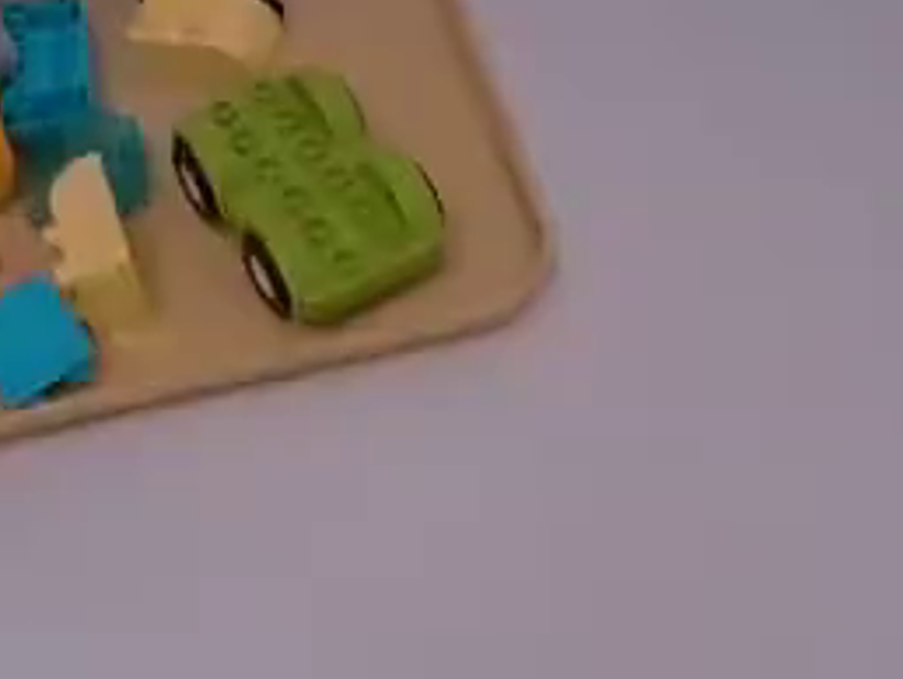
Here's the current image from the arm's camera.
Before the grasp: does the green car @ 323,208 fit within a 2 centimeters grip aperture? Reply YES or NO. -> NO
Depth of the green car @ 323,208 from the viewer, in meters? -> approx. 0.434 meters
